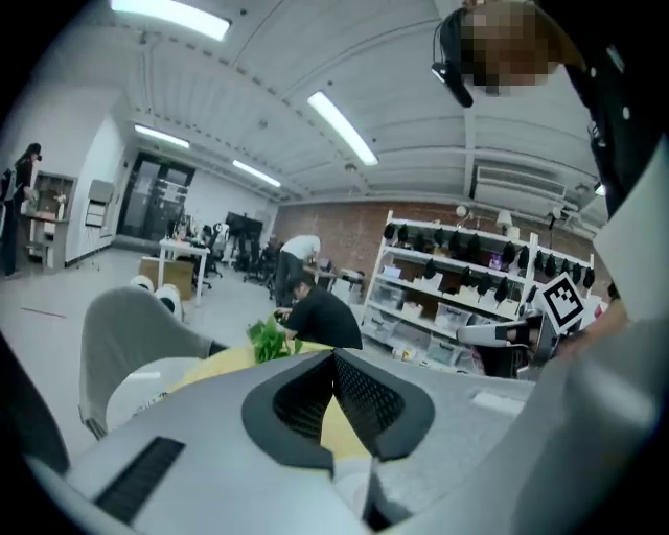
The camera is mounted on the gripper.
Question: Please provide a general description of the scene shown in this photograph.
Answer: The photograph shows a bright indoor workspace with a white ceiling, long light fixtures and a brick wall at the back. Several people are present, and the furnishings include tables, chairs and a white storage unit filled with various items. Part of a gripper with dark jaws occupies the foreground.

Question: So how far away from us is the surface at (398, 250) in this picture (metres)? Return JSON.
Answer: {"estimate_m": 2.17}

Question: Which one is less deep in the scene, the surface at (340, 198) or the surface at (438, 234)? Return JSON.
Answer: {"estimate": "surface at (438, 234)"}

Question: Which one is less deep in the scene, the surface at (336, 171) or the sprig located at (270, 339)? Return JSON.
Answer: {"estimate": "sprig located at (270, 339)"}

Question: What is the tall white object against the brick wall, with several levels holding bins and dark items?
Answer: It is a white shelving unit.

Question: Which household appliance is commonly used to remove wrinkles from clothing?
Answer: An iron

